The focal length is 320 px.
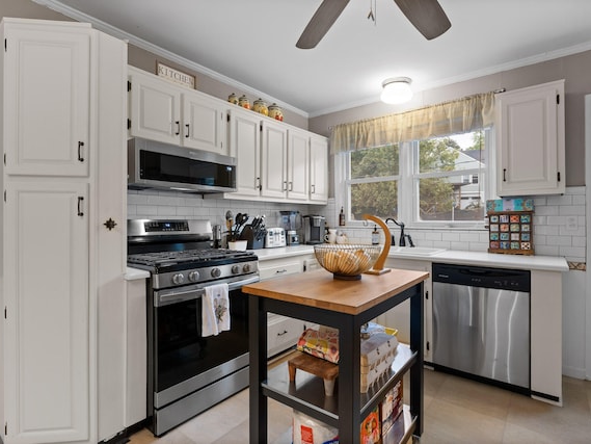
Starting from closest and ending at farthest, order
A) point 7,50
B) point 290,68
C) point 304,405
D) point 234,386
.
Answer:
point 304,405 → point 7,50 → point 234,386 → point 290,68

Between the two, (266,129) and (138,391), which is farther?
(266,129)

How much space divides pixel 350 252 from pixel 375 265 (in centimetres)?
30

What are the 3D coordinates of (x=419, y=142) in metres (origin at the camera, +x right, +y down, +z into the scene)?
(1.32, -0.84, 3.44)

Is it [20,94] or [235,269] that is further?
[235,269]

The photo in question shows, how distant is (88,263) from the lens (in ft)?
5.77

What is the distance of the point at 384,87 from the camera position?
9.42 ft

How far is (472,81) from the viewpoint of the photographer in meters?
3.00

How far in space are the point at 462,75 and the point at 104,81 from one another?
9.71 ft

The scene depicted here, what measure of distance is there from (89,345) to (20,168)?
0.97m

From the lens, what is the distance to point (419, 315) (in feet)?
5.44

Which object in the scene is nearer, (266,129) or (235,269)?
(235,269)

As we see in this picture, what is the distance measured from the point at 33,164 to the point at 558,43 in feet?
11.9

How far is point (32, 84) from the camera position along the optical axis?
5.53 feet

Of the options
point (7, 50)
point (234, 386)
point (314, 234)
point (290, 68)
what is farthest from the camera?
point (314, 234)

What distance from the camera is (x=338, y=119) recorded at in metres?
3.93

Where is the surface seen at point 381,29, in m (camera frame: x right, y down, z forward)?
(0.62, -1.39, 2.32)

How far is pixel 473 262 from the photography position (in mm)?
2372

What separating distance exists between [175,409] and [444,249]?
264cm

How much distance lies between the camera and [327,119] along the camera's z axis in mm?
4034

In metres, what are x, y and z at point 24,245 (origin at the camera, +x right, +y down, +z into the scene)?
(-1.37, 0.12, 1.67)

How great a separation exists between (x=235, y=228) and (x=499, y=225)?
240cm

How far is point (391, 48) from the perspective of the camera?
258cm
